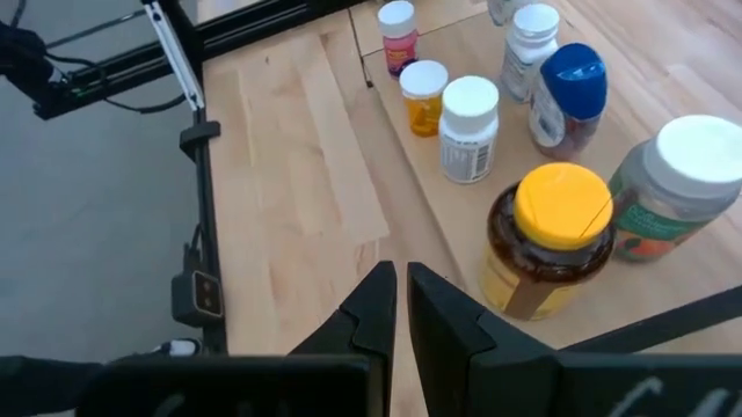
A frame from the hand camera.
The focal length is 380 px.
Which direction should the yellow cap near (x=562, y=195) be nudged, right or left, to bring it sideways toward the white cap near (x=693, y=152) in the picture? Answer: Right
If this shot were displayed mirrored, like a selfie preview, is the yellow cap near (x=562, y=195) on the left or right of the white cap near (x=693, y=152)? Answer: Right
